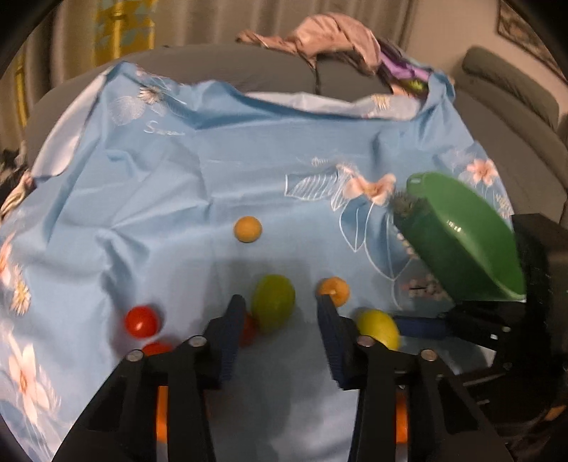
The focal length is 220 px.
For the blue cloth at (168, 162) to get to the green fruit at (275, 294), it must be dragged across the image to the right.
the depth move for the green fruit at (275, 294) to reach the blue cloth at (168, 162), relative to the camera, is farther
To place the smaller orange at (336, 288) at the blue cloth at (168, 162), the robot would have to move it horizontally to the left in the image.
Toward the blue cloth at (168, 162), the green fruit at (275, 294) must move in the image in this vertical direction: up.
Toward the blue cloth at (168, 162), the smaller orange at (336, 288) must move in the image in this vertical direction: up.
